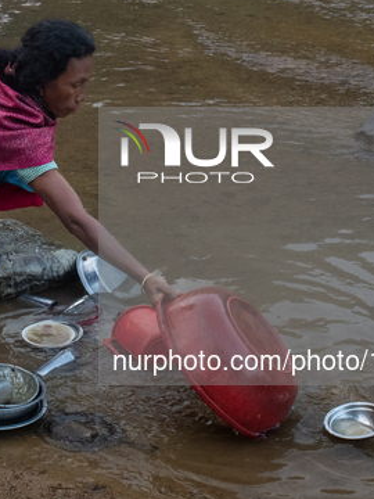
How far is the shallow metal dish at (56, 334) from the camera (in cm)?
342.4
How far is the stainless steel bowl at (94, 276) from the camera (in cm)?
383.2
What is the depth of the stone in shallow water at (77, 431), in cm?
269.5
